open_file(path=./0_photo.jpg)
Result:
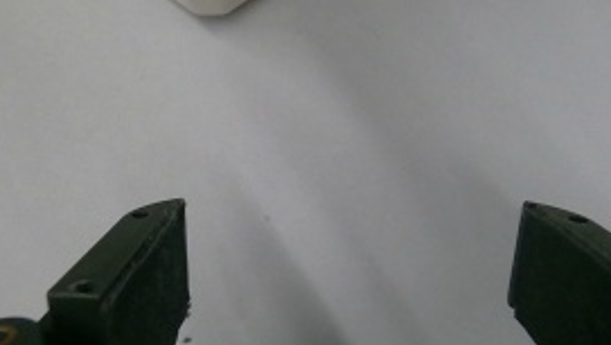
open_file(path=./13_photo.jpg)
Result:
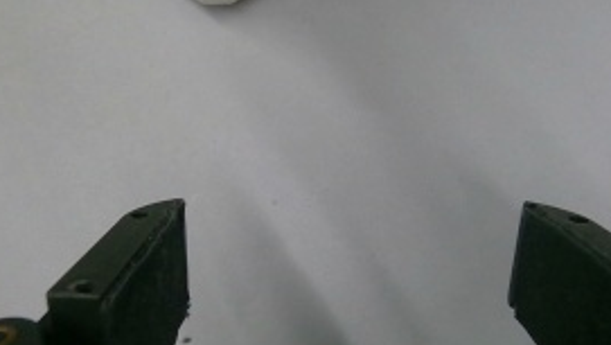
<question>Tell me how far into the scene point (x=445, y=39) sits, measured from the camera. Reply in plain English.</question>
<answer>The camera is 0.166 meters from point (x=445, y=39).</answer>
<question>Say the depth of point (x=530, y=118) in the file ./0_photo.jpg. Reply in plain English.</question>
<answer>Roughly 0.156 meters from the viewpoint.</answer>
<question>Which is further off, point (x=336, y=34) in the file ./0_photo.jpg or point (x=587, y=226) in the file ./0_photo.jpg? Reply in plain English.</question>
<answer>Point (x=336, y=34) in the file ./0_photo.jpg is the farther one.</answer>
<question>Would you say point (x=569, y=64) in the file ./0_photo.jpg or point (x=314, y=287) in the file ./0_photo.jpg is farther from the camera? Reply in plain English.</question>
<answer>Point (x=569, y=64) in the file ./0_photo.jpg.</answer>
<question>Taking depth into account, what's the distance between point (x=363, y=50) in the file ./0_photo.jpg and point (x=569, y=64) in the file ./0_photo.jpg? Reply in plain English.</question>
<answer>Straight line: 0.068 meters.</answer>
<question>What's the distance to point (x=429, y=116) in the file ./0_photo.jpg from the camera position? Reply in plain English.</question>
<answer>Point (x=429, y=116) in the file ./0_photo.jpg sits about 0.157 meters away.</answer>
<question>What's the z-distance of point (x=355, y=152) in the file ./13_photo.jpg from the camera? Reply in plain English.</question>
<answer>Somewhere near 0.152 meters.</answer>
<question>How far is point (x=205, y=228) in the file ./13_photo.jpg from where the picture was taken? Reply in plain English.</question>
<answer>Somewhere near 0.145 meters.</answer>
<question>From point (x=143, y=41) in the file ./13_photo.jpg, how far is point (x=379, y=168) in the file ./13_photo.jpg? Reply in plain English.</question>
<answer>Best guess: 0.091 meters.</answer>
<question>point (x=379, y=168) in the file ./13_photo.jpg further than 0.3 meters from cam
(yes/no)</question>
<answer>no</answer>
